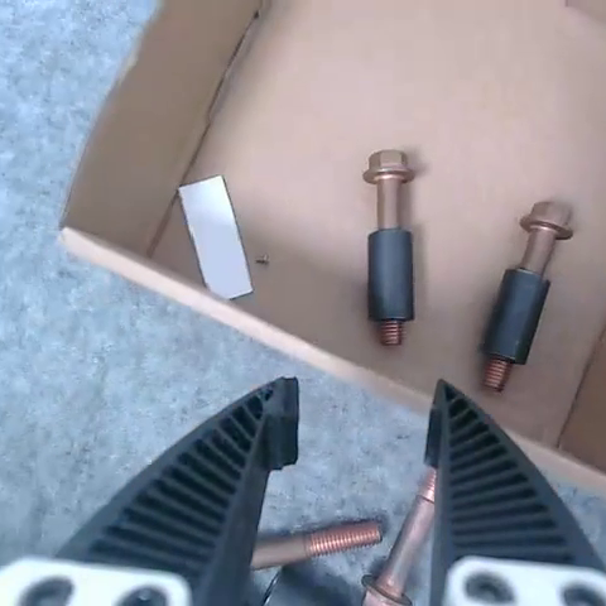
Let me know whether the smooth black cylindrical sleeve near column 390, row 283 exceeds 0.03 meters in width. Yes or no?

no

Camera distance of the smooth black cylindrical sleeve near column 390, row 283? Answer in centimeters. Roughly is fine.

22 centimeters

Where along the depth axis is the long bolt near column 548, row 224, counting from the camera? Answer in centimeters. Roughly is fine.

22 centimeters

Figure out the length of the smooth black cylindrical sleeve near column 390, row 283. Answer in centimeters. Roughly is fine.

3 centimeters

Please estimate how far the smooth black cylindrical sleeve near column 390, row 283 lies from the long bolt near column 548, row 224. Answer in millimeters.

65 millimeters

